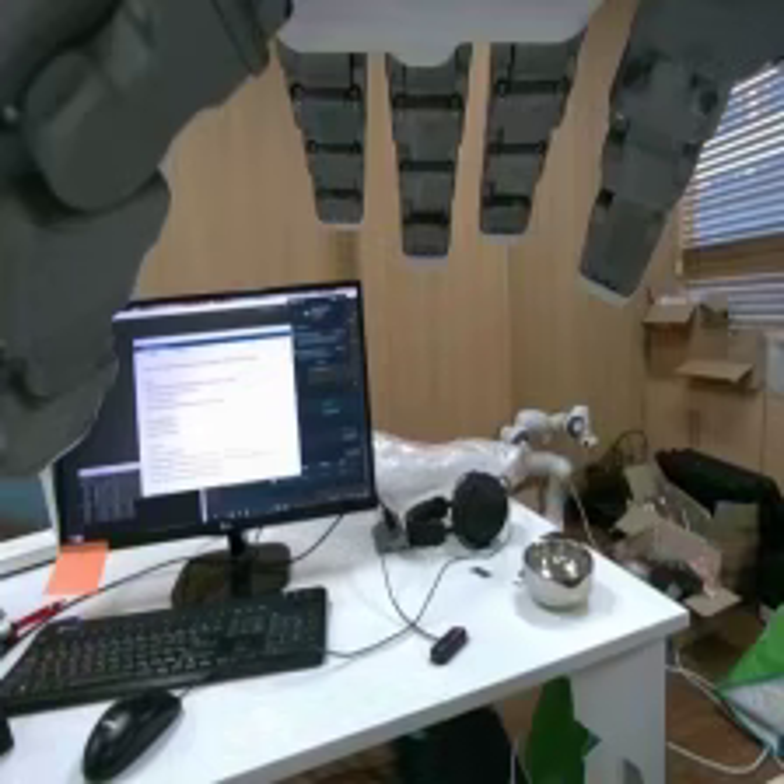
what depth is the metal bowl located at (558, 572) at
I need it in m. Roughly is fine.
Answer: 0.75 metres
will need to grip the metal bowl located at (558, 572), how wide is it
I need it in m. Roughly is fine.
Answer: 0.10 metres
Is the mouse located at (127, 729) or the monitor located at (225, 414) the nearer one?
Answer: the mouse
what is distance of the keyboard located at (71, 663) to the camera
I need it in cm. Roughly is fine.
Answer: 68 centimetres
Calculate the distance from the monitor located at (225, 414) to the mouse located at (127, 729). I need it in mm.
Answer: 412 millimetres
